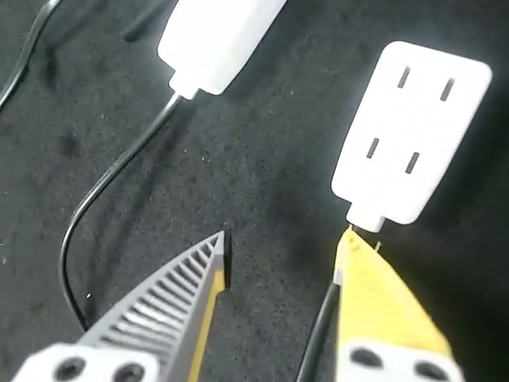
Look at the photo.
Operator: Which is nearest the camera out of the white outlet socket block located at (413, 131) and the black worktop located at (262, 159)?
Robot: the white outlet socket block
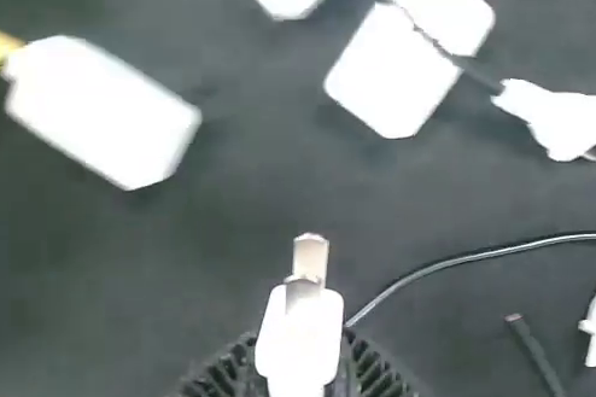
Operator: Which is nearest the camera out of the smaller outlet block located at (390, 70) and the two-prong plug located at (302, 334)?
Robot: the two-prong plug
